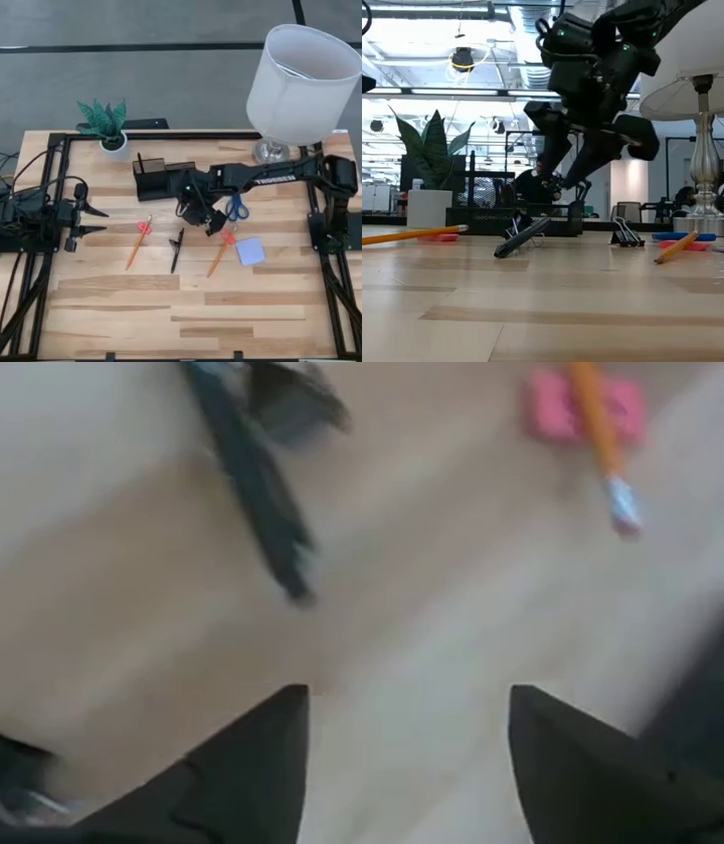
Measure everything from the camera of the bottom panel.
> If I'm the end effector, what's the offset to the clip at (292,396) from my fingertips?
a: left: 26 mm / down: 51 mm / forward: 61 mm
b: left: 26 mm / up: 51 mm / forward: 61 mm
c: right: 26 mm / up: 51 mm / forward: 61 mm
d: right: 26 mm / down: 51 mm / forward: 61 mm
b
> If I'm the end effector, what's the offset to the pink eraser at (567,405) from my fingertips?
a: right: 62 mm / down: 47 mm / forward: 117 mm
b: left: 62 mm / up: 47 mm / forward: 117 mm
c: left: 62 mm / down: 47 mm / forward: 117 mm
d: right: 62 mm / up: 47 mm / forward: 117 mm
d
